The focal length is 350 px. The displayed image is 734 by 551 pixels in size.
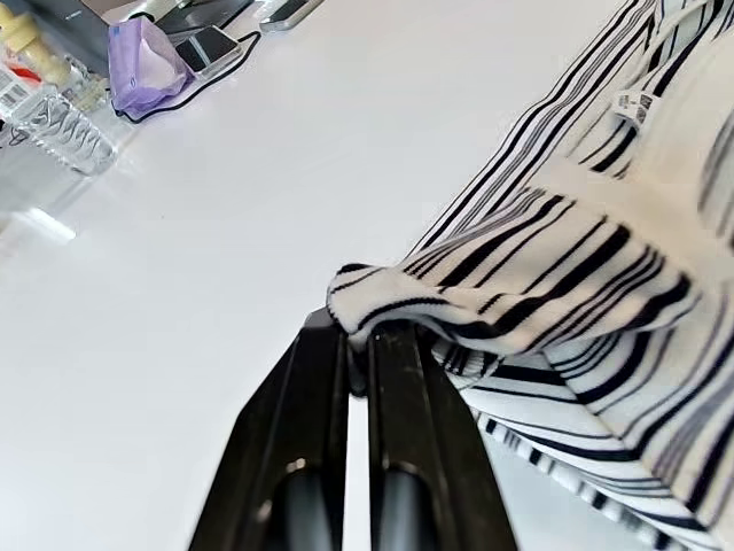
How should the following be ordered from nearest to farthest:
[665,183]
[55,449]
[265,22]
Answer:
1. [665,183]
2. [55,449]
3. [265,22]

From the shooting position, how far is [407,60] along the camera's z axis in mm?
322

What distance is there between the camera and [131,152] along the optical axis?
47.2 centimetres

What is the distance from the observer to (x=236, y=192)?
0.31 m

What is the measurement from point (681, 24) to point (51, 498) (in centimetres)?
49.0

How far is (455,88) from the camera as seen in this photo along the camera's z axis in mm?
270

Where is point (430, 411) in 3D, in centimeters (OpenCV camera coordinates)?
(1.1, 2.1, 6.1)

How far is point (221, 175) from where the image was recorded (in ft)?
1.12

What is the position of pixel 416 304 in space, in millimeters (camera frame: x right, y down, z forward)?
(11, 2, 79)

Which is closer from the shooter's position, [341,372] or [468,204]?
[341,372]

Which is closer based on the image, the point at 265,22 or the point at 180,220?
the point at 180,220

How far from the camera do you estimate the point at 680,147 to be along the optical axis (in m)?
0.16

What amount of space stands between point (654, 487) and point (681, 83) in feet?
0.62

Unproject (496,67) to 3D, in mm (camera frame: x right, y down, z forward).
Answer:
(97, -173, 266)

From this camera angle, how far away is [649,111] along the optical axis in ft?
0.57

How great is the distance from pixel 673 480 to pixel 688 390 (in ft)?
0.10

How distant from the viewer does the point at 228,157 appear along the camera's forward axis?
35.7 centimetres

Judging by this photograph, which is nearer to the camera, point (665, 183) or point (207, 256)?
point (665, 183)

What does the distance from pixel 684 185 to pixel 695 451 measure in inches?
4.41

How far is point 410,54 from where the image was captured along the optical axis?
1.072ft

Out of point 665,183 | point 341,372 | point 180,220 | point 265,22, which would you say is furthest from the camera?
point 265,22

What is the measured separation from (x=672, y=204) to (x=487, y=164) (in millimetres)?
97

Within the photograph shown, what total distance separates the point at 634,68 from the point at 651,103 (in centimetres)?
5.8
